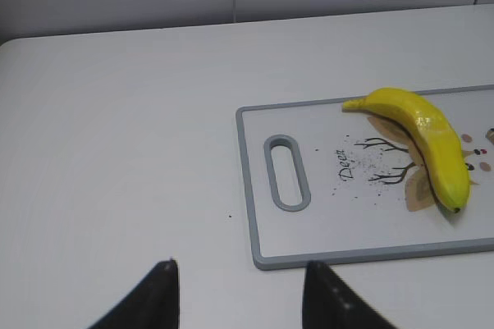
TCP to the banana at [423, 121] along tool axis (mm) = 334
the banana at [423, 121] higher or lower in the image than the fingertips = higher
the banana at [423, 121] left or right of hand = right
